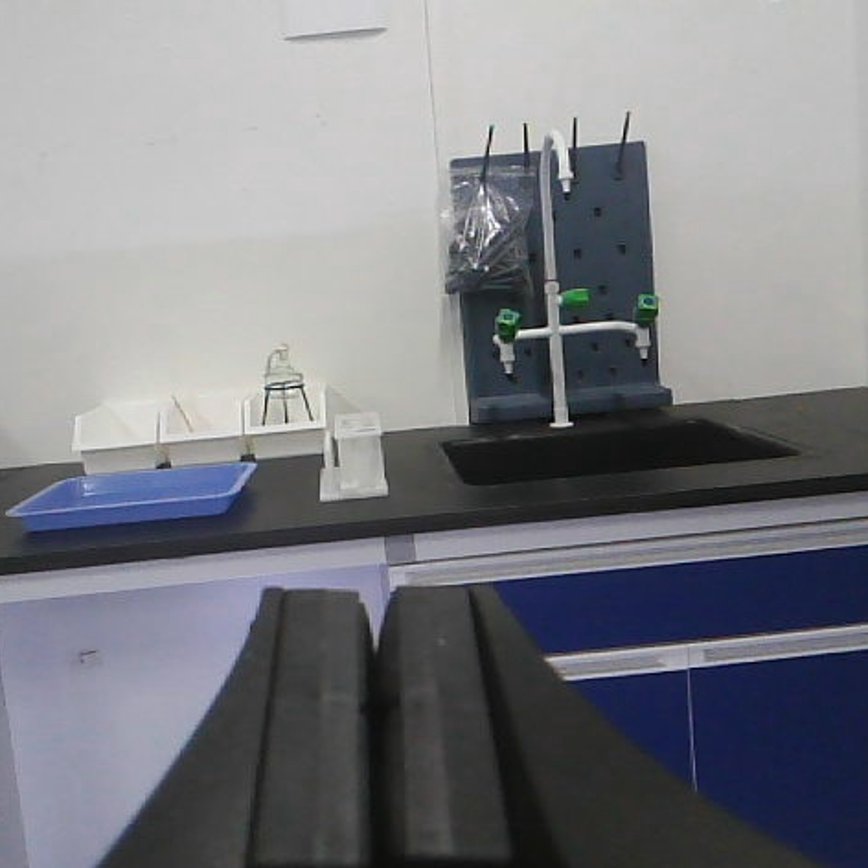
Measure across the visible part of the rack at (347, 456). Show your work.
Actual size ≈ 8.7 cm
Edge pixels: (326, 456), (383, 456)
Size in the image = 383 − 326 = 57 px
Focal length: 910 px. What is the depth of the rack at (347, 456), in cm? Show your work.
Depth = focal length × actual size / size in the image = 910 × 8.7 / 57 = 138.9 cm
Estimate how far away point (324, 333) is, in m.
1.898
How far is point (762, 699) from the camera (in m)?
1.250
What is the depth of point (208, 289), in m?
1.879
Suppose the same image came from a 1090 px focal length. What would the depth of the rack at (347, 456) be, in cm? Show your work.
Depth = focal length × actual size / size in the image = 1090 × 8.7 / 57 = 166.4 cm
